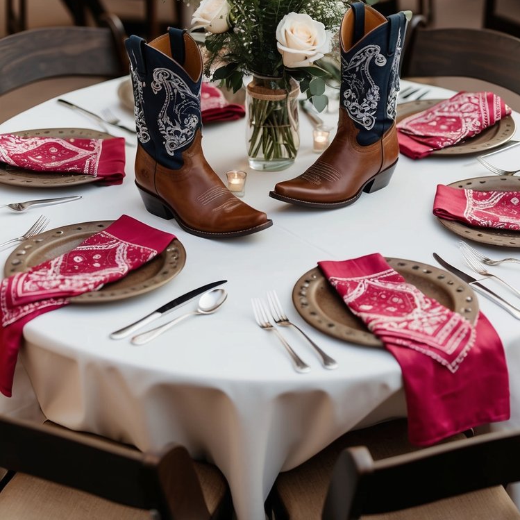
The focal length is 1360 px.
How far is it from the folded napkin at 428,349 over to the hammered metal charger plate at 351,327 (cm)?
Around 13.4 centimeters
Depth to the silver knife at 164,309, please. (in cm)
Around 221.5 centimeters
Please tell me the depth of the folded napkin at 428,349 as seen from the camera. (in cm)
Around 212.1 centimeters
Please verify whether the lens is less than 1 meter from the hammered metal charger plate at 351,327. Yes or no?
No
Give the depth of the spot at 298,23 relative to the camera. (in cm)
Around 243.7 centimeters
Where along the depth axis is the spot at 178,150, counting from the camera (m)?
Around 2.437 meters
